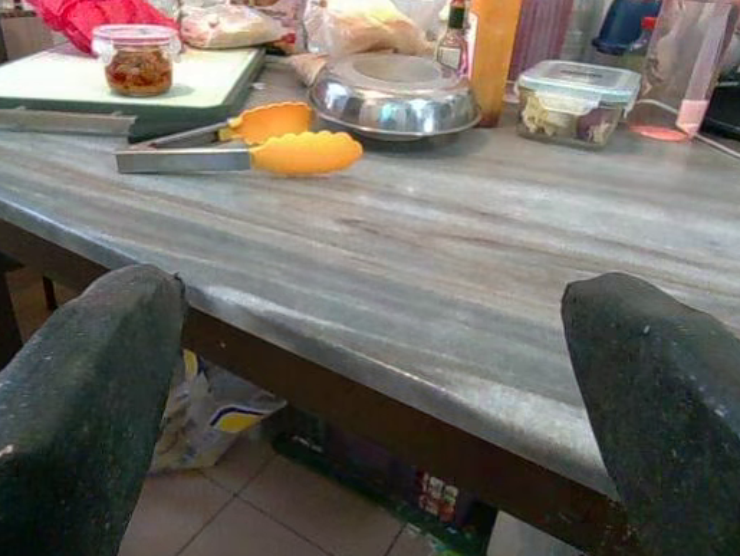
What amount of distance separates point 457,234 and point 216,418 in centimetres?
67.0

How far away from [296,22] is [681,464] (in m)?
0.922

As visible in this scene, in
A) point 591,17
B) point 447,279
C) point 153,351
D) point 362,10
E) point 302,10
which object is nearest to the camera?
point 153,351

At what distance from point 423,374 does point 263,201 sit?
20.0 centimetres

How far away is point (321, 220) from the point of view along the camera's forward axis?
1.252ft

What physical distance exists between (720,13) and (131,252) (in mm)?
602

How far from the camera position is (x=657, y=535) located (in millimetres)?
77

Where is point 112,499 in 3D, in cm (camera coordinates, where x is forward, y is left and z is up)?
(7.1, 3.2, -2.7)

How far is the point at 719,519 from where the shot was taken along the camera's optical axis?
6.5 centimetres

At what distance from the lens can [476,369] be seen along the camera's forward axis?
0.262 meters

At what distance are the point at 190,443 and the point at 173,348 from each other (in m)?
0.994

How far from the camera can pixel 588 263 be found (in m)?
0.359

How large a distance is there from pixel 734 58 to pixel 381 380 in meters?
0.611

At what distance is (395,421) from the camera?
29.5 cm

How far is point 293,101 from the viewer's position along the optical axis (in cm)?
66.5

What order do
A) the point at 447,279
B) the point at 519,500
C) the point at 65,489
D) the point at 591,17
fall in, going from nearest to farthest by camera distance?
the point at 65,489, the point at 519,500, the point at 447,279, the point at 591,17

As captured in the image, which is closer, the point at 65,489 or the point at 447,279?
the point at 65,489

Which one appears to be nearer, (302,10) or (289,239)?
(289,239)

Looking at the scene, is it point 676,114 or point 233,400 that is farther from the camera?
point 233,400

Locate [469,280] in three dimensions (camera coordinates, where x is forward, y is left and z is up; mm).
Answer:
(329, -55, -1)

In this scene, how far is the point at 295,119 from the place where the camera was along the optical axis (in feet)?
1.711

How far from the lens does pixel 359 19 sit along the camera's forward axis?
62.1cm

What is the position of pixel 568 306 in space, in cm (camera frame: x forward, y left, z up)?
(10.4, -3.5, -0.5)
